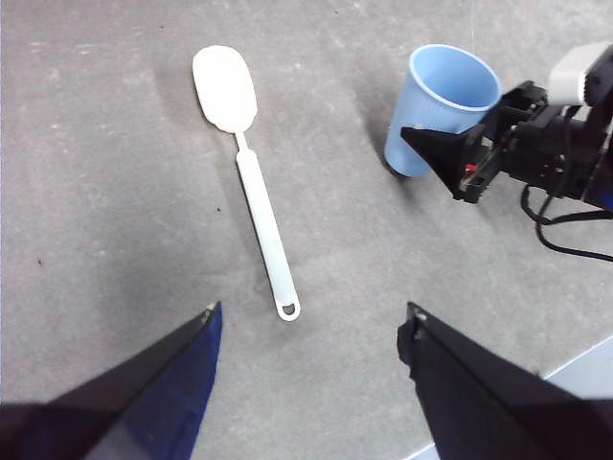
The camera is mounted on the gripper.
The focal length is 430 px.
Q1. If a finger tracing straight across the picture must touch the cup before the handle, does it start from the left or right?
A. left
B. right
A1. B

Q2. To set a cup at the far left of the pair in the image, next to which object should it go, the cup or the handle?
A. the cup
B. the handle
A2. B

